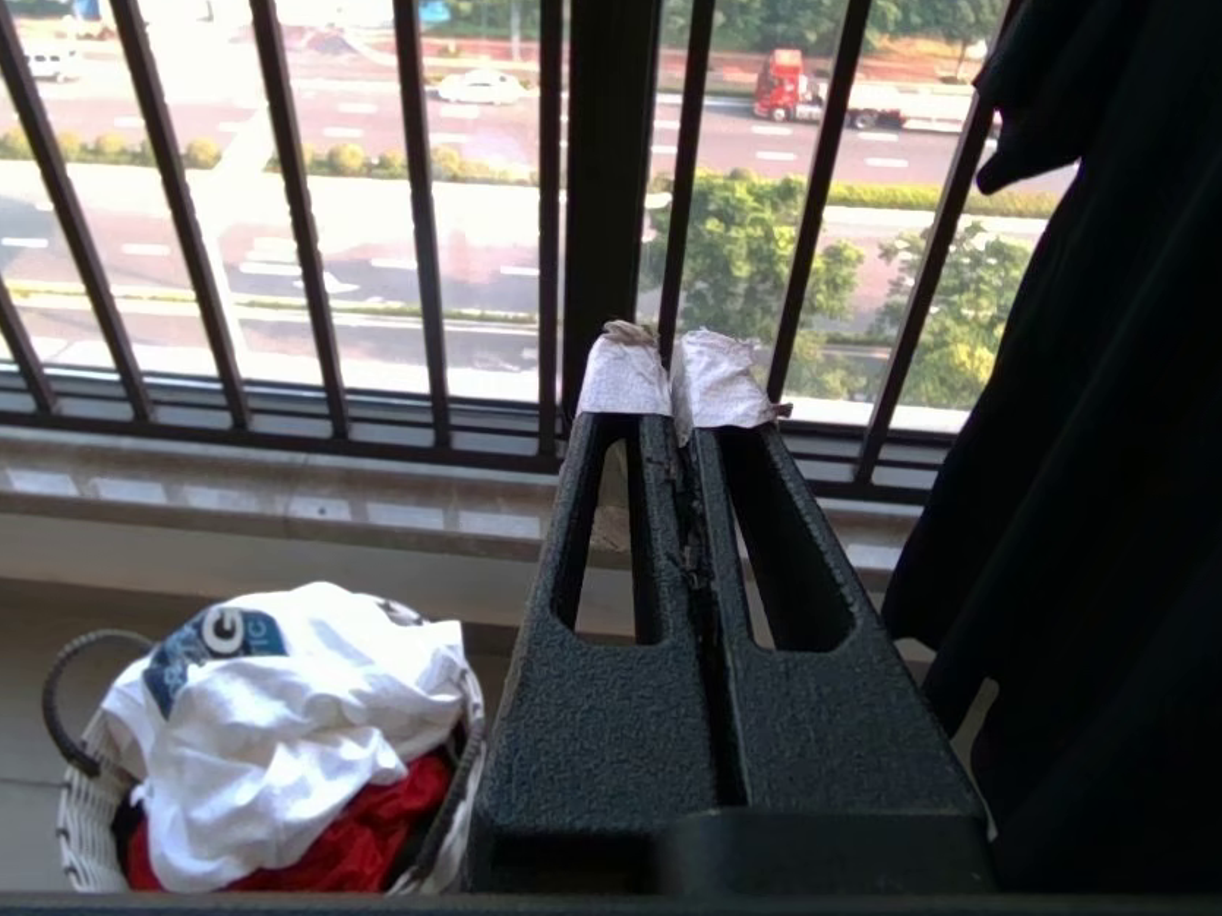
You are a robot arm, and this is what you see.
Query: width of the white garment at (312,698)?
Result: 222mm
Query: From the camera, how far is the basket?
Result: 909mm
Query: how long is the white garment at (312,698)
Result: 333mm
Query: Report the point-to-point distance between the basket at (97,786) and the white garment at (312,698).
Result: 259mm
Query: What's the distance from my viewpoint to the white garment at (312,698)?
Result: 841mm
